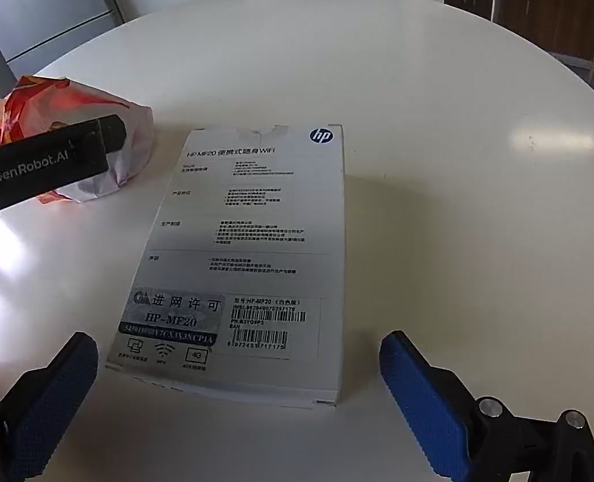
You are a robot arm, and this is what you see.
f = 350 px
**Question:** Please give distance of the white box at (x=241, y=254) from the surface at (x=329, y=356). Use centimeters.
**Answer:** 4.1 centimetres

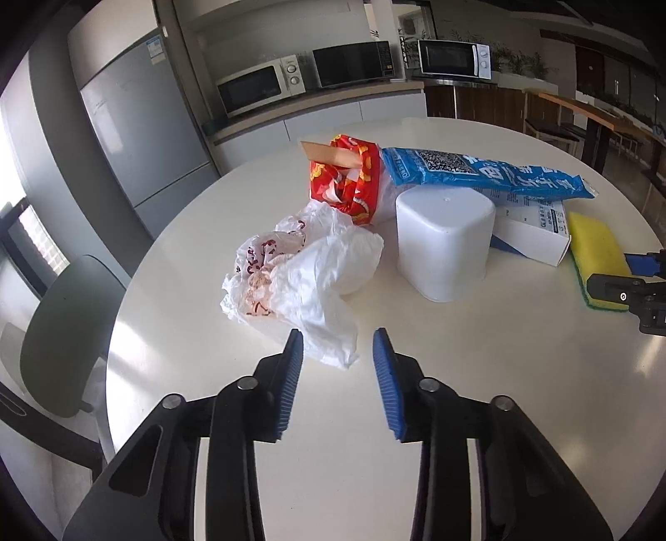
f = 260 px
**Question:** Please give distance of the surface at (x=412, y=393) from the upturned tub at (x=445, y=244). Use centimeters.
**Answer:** 9.2 centimetres

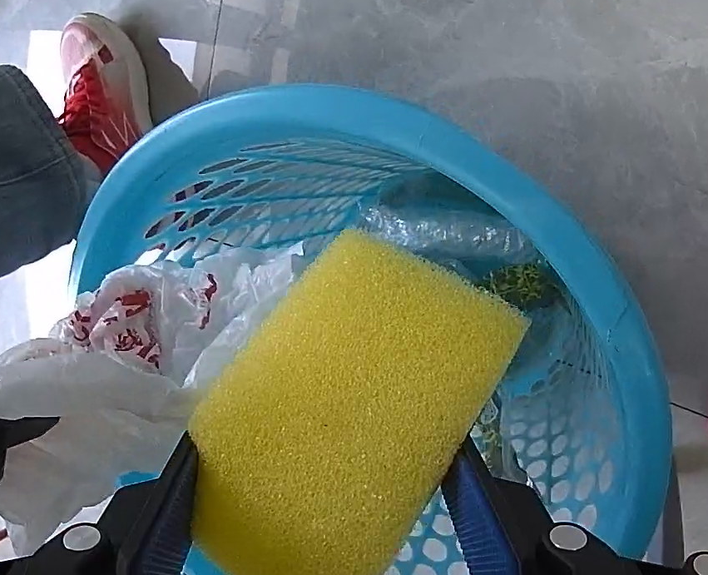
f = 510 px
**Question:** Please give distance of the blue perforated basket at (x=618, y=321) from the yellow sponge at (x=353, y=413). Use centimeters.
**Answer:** 7.3 centimetres

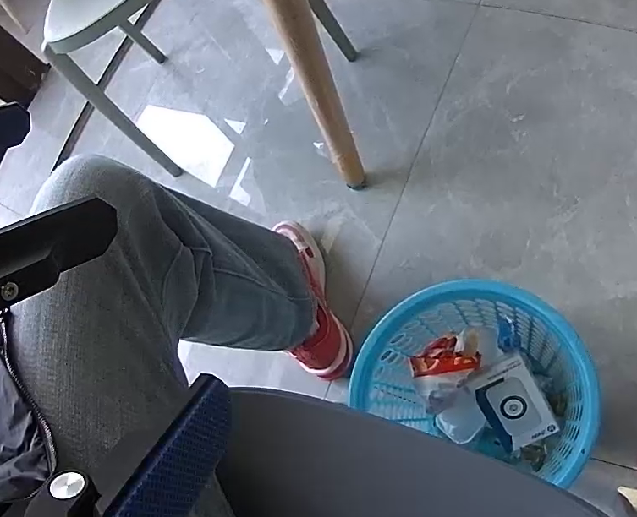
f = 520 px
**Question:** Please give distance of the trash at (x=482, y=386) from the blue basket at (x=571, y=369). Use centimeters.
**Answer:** 11.1 centimetres

